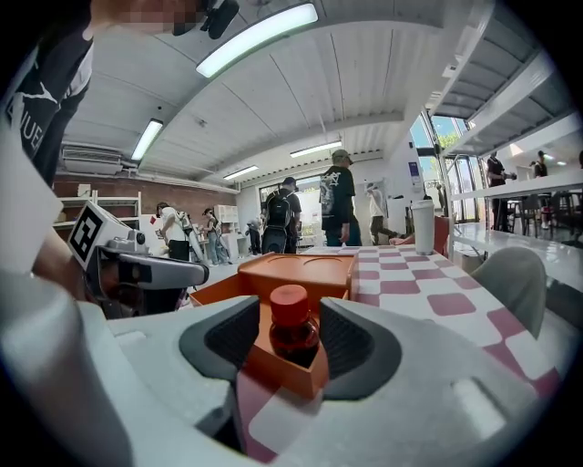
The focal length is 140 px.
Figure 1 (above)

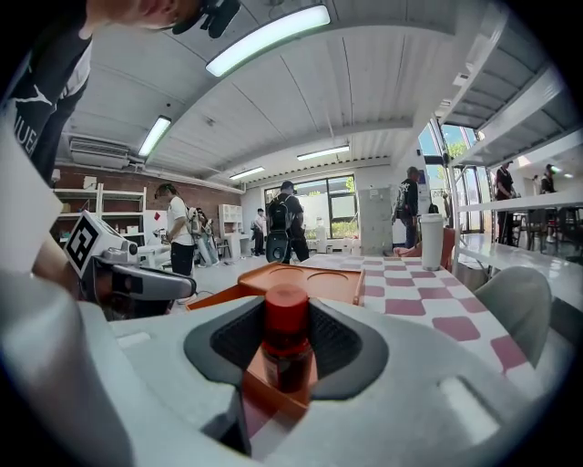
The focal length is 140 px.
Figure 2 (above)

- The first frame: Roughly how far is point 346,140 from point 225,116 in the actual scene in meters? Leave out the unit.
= 2.88
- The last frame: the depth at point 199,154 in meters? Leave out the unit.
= 2.83
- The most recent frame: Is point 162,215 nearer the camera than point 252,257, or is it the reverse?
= point 162,215
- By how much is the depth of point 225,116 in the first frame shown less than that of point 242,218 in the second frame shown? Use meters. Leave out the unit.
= 3.39
